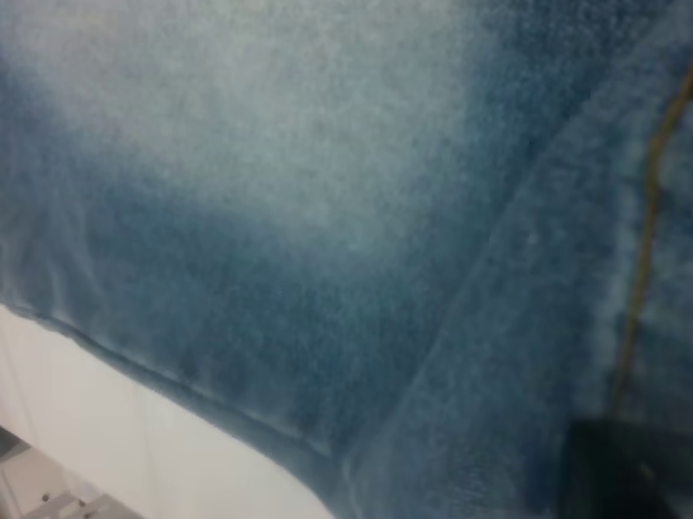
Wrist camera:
Is pixel <293, 453> nearer to the camera than pixel <564, 166>, or the other way round?
Answer:
Pixel <564, 166>
Work out how far pixel <202, 1> is from the camera's viewpoint. Report lengths in centimetres.
Answer:
16.7 cm
I'd like to know the distance between pixel <579, 37> and pixel <564, 166>. Report lengths in centimetres.
Answer:
1.9 cm
Of pixel <362, 433> and pixel <579, 37>, which is a longer way from the camera?
Answer:
Pixel <362, 433>
